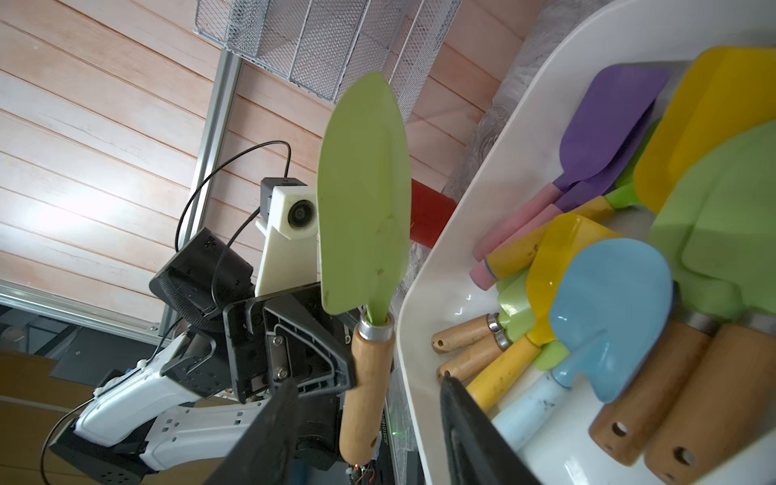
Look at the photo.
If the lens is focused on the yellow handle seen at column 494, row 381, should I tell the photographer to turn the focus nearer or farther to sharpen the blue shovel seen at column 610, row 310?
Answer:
nearer
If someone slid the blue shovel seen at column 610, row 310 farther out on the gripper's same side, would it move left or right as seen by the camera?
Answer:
right
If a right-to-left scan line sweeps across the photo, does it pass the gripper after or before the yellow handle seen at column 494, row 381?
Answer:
after
